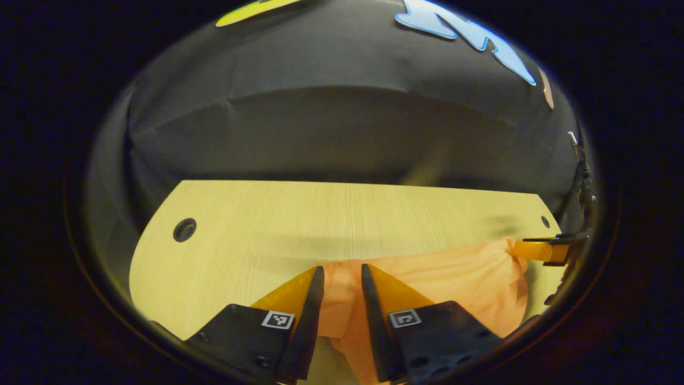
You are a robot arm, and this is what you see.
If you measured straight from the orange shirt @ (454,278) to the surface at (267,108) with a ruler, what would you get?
41.7 centimetres
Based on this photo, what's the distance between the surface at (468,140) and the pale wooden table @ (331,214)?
My estimate is 33.2 centimetres.
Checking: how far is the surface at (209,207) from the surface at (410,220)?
Best guess: 37.5 centimetres.
